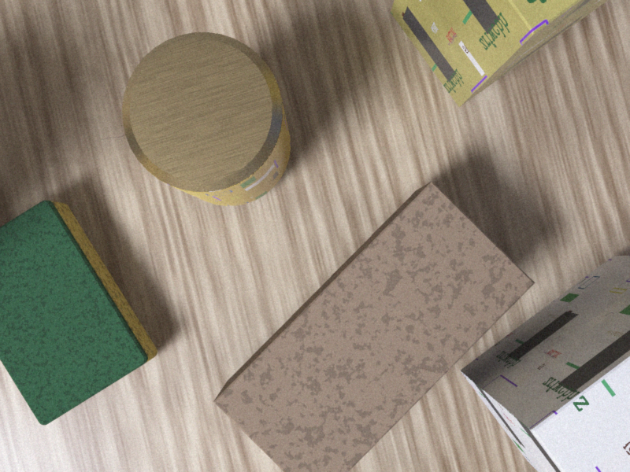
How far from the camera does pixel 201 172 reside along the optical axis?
0.349 m

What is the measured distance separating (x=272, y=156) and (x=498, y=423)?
8.24 inches

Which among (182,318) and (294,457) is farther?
(182,318)

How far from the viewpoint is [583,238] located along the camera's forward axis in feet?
1.544

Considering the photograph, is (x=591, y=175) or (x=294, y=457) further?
(x=591, y=175)

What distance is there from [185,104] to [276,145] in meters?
0.041

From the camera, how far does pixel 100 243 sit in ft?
1.544

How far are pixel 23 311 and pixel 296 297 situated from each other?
0.466 feet

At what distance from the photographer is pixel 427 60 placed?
0.467 meters

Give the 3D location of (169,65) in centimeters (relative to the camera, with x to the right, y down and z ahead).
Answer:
(-5.9, -6.9, 35.0)

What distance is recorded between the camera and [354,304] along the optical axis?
1.328 feet

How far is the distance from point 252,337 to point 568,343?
0.172 m

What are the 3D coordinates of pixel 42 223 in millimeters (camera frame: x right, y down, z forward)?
(-139, -7, 437)

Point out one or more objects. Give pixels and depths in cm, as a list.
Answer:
- sponge (62,314): 43.6 cm

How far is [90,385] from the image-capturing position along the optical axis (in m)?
0.436

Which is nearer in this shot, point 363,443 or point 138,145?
point 138,145

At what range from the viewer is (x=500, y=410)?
1.281ft

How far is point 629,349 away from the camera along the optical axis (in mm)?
321
